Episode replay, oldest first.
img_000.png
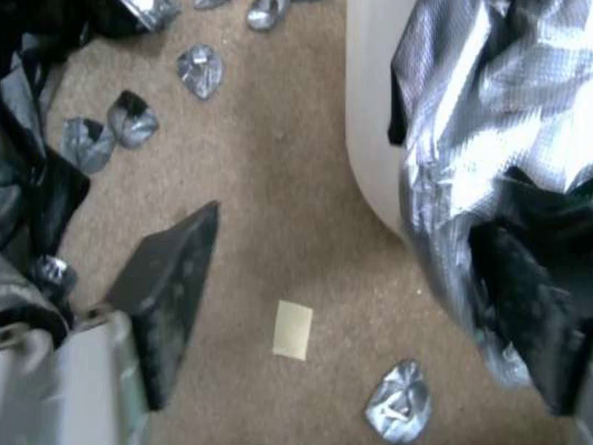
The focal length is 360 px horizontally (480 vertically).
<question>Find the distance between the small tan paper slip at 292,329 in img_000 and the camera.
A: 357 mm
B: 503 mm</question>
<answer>A</answer>
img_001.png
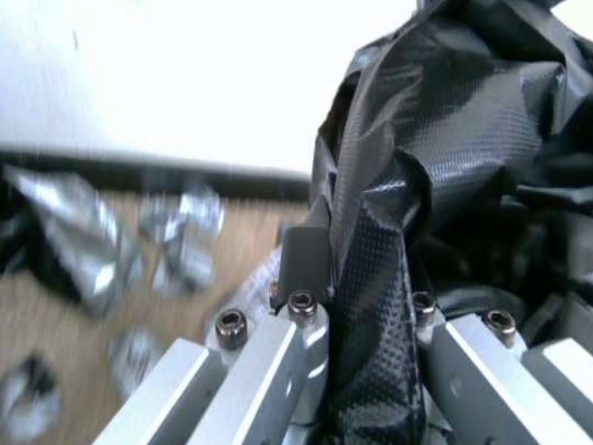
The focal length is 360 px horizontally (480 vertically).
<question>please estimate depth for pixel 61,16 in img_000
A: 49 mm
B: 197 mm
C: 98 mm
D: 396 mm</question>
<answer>D</answer>
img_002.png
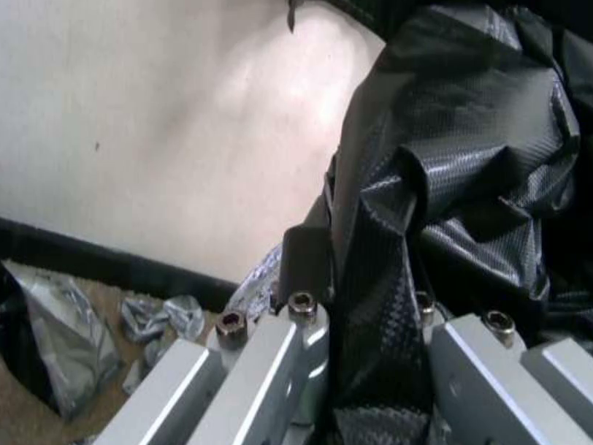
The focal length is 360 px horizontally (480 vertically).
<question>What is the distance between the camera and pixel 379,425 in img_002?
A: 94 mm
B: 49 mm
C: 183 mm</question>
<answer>A</answer>
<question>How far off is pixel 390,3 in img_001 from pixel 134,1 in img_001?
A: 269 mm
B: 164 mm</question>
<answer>A</answer>
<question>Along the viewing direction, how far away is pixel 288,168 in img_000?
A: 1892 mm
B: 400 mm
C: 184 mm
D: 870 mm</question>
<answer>B</answer>
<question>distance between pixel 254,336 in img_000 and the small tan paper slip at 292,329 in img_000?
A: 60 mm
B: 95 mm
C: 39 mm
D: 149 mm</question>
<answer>C</answer>
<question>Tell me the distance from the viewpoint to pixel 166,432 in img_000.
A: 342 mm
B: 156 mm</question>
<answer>A</answer>
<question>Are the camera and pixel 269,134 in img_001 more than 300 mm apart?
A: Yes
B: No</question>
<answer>A</answer>
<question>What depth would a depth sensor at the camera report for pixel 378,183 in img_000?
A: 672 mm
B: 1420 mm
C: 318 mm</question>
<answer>C</answer>
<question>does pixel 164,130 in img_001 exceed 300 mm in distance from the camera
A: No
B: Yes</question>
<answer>B</answer>
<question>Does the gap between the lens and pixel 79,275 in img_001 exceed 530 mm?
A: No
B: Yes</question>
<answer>A</answer>
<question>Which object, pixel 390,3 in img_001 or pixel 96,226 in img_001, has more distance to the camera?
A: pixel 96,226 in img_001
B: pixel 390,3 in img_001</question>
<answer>B</answer>
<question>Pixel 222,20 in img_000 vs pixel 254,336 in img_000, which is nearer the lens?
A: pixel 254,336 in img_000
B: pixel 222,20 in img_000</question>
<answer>A</answer>
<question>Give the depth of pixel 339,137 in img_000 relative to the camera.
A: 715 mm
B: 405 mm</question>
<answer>B</answer>
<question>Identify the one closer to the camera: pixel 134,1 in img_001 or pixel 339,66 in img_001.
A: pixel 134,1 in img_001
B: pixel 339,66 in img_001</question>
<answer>A</answer>
